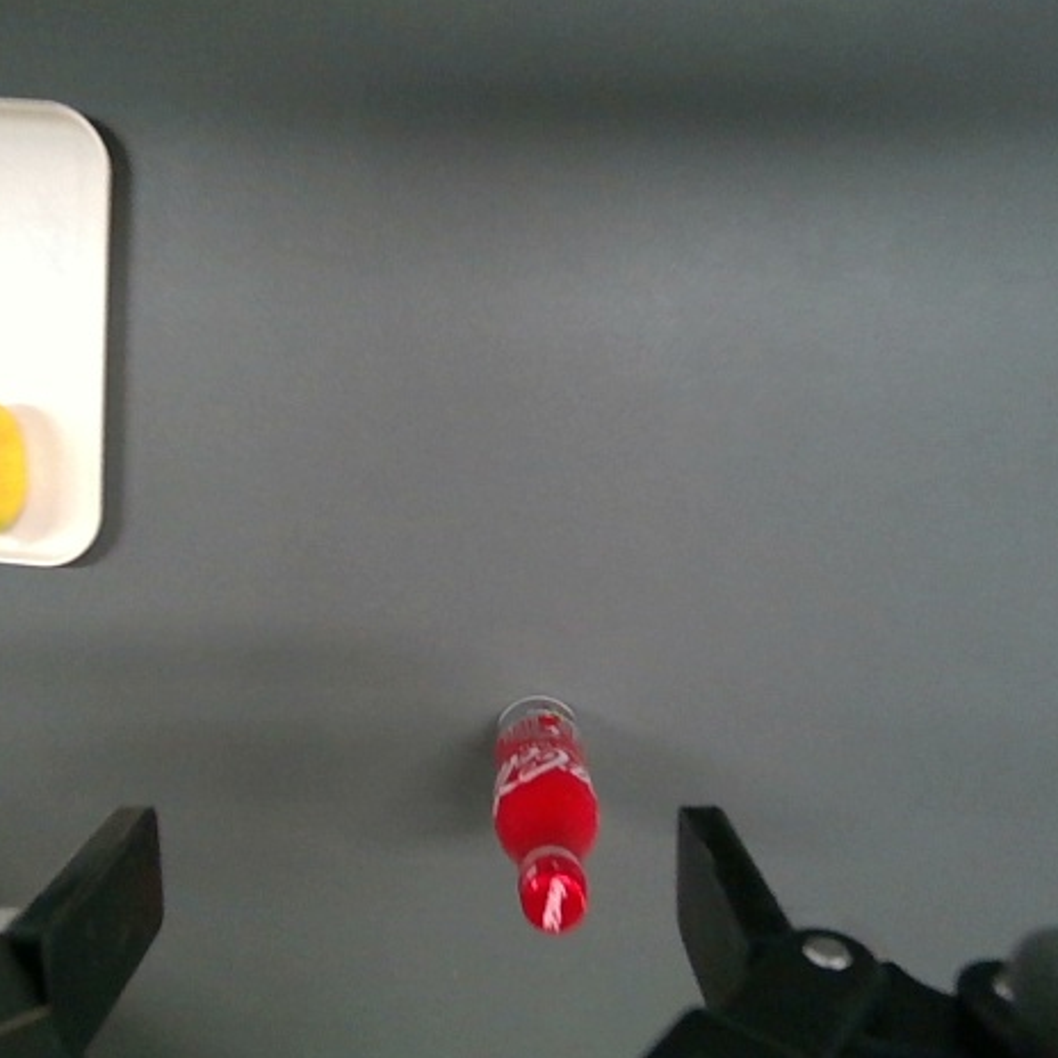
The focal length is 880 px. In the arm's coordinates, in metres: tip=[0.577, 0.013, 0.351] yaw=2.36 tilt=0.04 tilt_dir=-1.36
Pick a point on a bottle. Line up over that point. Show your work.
Bottle: pixel (548, 815)
Where the gripper would land: (472, 544)
Error right in the picture ≈ 0.036 m
Error up in the picture ≈ -0.103 m
Picture right, in the arm's axes = (cos(yaw), sin(yaw)) = (cos(2.36), sin(2.36)) = (-0.710, 0.704)
Picture up, in the arm's axes = (-sin(yaw), cos(yaw)) = (-0.704, -0.710)
Move = error right * picture right + error up * picture up = 0.036 * (-0.710, 0.704) + (-0.103) * (-0.704, -0.710) = (0.047, 0.098) m
Goal = tip + move = (0.577, 0.013) + (0.047, 0.098) = (0.624, 0.111) m
Length of the move = sqrt(0.047^2 + 0.098^2) = 0.109 m
Lined up before the move (within 0.02 m)? 0.109 >= 0.02, so no
